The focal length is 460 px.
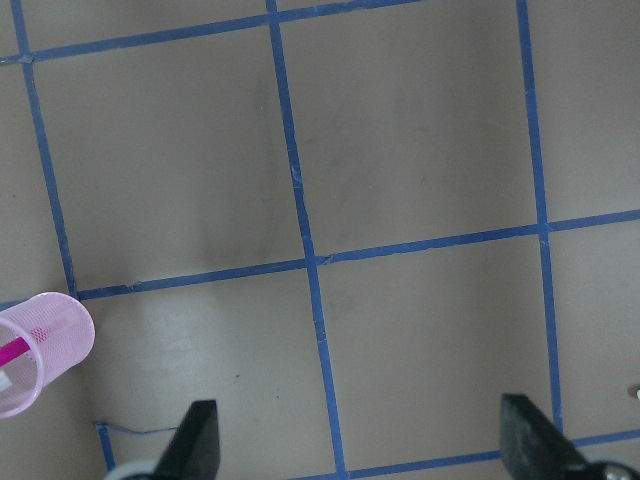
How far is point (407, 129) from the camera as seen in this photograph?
0.458 meters

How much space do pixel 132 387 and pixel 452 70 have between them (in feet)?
1.518

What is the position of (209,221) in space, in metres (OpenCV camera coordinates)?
(-0.118, -0.015, 0.468)

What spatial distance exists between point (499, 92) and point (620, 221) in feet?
0.601

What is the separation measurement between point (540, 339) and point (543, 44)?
0.982 feet

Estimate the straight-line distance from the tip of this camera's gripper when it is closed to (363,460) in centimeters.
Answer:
39.3

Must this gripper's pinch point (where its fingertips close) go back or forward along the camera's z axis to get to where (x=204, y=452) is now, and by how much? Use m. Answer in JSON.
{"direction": "back", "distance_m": 0.032}

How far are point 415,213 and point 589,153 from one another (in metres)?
0.184

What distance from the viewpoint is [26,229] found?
467mm

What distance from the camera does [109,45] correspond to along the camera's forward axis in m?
0.444

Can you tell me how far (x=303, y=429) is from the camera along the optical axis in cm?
49.9

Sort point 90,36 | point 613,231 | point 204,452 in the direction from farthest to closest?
point 613,231
point 90,36
point 204,452

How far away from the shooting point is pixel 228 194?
0.465 meters

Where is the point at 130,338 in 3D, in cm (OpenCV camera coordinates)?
(-20.5, 10.7, 48.3)

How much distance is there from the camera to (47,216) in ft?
1.527

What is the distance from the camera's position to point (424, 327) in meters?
0.486

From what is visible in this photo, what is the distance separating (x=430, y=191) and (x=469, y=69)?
124mm

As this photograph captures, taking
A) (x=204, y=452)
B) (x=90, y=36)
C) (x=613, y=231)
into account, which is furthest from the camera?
(x=613, y=231)

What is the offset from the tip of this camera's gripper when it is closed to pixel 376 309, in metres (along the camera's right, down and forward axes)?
(0.042, 0.016, 0.323)

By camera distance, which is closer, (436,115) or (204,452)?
(204,452)

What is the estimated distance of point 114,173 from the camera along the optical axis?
46.1 cm

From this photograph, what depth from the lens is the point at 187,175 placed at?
1.515 ft

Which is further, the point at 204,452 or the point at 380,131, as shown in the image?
the point at 380,131

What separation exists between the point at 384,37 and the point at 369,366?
33.3cm

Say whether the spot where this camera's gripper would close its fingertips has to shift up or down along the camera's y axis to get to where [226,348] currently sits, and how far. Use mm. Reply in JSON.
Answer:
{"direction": "down", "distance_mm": 57}

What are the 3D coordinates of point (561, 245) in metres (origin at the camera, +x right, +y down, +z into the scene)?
(0.242, 0.009, 0.475)
